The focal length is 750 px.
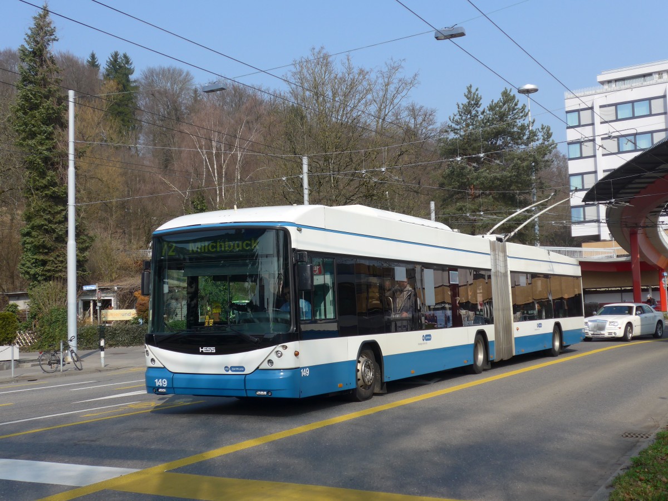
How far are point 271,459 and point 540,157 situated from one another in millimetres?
46144

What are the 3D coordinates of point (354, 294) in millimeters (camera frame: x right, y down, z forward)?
(332, 705, 12016)

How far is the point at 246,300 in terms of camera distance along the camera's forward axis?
10422mm

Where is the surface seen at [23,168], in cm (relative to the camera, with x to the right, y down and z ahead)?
(-1748, -462, 4244)

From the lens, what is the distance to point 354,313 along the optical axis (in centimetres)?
1195

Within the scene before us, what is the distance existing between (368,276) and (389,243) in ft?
3.80

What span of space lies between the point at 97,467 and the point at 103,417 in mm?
3942

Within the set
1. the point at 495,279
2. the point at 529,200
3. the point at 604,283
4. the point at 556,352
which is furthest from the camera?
the point at 604,283

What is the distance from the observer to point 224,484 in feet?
21.8

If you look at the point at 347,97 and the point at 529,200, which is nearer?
the point at 347,97

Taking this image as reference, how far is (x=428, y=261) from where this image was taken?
48.7 ft

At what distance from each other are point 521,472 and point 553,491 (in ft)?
2.15

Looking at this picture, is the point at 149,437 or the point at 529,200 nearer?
the point at 149,437

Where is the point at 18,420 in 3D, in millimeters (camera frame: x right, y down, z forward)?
(-4794, 2572, 11453)

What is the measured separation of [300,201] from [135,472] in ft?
97.3

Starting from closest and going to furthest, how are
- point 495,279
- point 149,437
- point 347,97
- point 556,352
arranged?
point 149,437 → point 495,279 → point 556,352 → point 347,97

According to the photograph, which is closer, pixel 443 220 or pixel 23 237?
pixel 23 237

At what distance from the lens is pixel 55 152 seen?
35.0 meters

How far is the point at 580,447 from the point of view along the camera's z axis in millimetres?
8430

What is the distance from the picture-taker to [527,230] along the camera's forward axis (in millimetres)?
54219

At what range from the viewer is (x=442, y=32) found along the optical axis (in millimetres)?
17906

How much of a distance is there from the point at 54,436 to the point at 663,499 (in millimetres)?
7092

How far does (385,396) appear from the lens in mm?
12992
